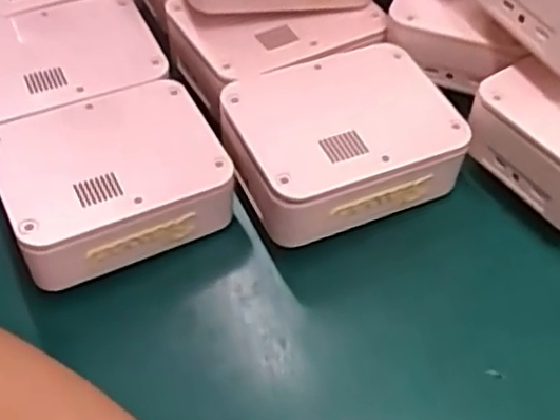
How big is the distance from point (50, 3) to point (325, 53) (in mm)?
203

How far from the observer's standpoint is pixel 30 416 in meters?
0.35

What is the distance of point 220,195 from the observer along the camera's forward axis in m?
0.44

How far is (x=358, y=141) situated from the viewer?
1.440 feet

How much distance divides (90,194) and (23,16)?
17.4 centimetres

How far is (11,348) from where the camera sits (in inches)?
14.96

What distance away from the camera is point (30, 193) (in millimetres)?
421

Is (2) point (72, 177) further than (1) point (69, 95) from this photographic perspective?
No

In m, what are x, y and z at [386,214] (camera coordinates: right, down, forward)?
(0.064, 0.003, 0.453)

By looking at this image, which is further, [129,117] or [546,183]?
[129,117]

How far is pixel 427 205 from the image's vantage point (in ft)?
1.52

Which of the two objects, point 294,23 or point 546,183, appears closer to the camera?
point 546,183

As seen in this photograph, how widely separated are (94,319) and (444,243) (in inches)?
8.55

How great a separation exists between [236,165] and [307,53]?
93mm

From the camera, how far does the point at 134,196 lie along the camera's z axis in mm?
420

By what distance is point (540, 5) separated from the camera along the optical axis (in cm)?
41.5

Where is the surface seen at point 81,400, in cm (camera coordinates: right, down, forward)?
(-9.5, 9.1, 36.2)

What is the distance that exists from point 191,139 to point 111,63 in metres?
0.09

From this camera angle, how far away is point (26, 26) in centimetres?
51.6

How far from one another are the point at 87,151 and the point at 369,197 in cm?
16.6

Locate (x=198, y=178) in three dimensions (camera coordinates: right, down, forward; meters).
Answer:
(-0.046, -0.018, 0.431)
